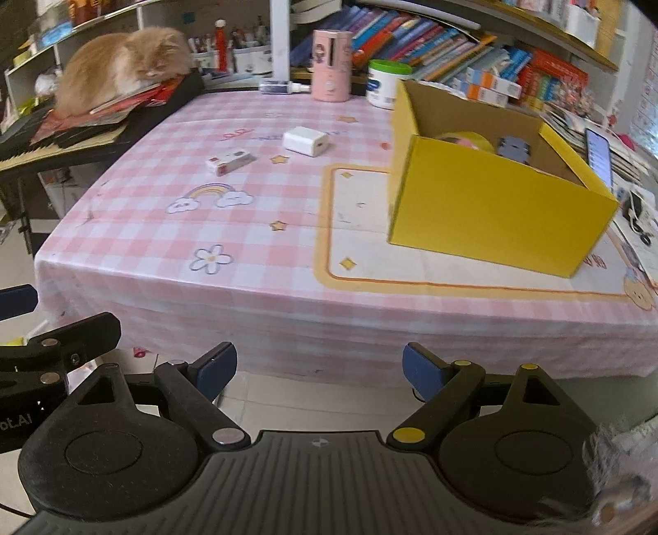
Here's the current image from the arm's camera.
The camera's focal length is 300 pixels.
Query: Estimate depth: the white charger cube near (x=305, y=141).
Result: 40.2 centimeters
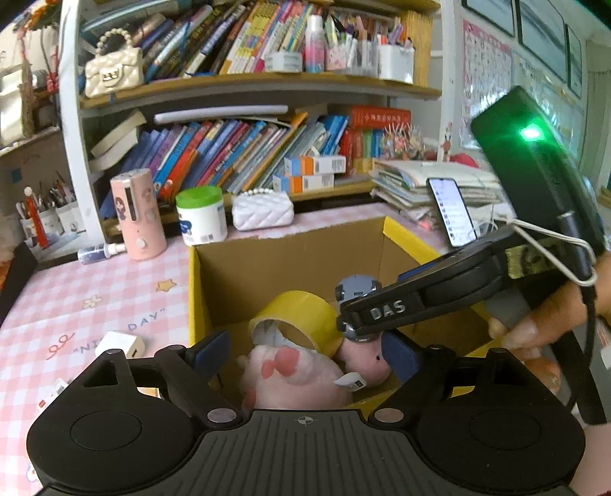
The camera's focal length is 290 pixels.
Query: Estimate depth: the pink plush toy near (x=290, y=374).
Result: 18.6 centimeters
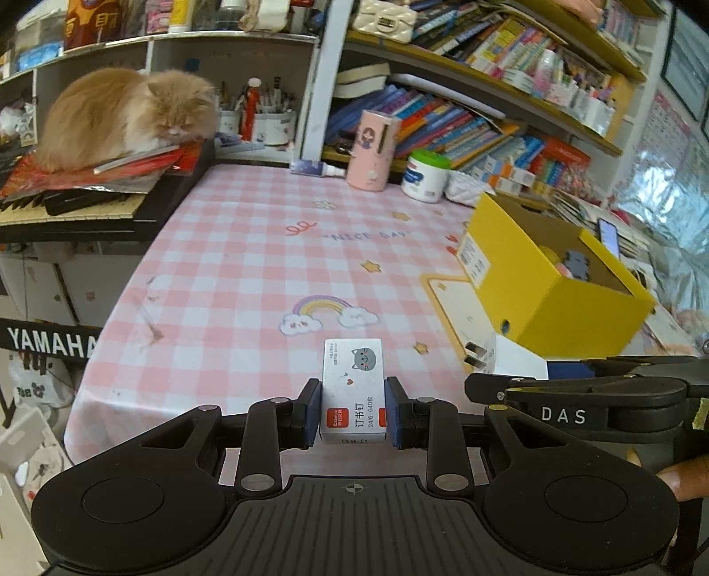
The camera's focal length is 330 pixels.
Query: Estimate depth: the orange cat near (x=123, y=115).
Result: 40.9 centimeters
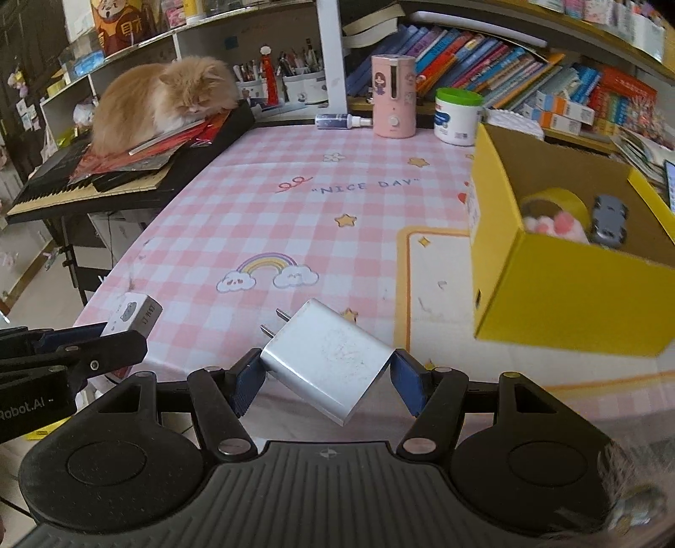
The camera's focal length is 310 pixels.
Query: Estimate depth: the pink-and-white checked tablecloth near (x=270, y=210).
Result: 41.3 centimeters
